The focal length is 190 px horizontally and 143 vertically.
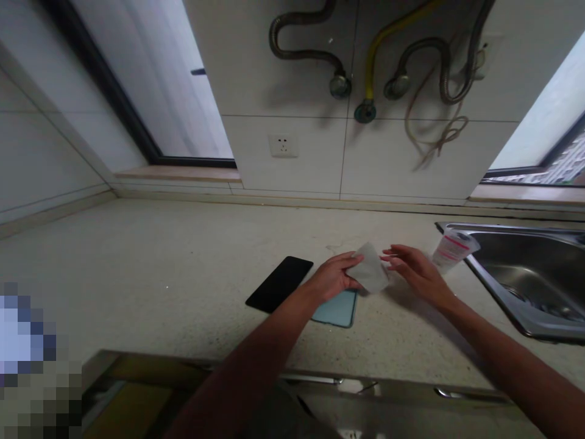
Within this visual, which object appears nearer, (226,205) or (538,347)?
(538,347)

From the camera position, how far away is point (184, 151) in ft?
3.523

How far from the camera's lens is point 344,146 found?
561 millimetres

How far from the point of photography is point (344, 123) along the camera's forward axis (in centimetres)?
51.8

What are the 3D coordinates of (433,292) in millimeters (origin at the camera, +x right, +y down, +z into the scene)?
(216, 150, 255)

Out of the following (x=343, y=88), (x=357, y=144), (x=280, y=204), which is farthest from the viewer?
(x=280, y=204)

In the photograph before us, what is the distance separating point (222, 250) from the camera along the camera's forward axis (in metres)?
0.553

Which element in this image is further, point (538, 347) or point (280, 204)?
point (280, 204)

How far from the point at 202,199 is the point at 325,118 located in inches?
24.59

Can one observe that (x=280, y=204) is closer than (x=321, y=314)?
No

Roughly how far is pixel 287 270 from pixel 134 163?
3.030 ft

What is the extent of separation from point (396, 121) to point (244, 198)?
62.1cm

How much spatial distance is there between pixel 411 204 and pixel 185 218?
0.819 meters

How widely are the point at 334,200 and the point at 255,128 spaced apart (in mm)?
384

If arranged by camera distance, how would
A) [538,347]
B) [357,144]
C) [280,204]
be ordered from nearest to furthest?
[538,347] → [357,144] → [280,204]

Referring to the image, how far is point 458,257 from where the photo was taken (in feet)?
1.082

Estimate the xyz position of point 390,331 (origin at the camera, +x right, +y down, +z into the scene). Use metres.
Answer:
(0.166, 0.253, 0.294)

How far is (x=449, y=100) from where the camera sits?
0.365 meters

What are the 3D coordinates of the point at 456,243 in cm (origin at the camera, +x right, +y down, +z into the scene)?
(32.7, 6.4, 32.5)

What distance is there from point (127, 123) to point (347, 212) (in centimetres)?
97.4

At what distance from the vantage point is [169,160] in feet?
3.293

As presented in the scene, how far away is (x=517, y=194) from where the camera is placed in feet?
1.907

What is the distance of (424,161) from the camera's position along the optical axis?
0.525 metres
